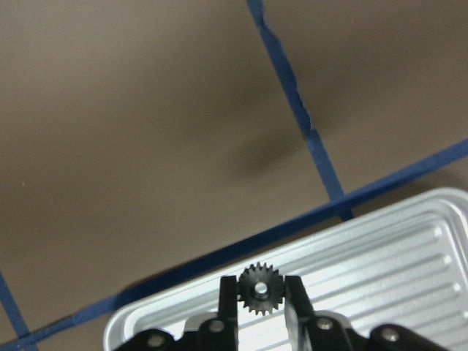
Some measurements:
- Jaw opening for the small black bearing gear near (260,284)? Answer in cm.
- 1.9 centimeters.
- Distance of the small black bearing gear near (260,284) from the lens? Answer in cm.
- 15.0 centimeters.
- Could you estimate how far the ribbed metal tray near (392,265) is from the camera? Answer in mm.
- 236 millimeters.
